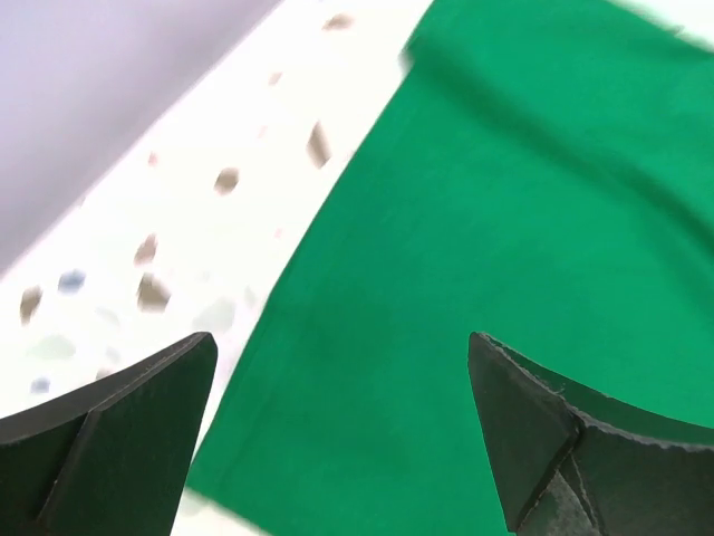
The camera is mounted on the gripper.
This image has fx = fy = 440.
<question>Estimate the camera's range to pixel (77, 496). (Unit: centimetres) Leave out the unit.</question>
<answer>7.6</answer>
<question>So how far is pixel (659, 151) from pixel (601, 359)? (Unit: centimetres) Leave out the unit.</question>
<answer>14.4</answer>
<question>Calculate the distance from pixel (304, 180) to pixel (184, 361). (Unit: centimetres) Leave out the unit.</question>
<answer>17.2</answer>
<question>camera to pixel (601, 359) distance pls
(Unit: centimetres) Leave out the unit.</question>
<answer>25.7</answer>
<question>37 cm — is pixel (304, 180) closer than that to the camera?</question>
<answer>yes</answer>
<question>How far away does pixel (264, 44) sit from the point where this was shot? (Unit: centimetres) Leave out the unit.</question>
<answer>29.0</answer>
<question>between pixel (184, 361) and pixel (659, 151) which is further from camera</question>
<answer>pixel (659, 151)</answer>
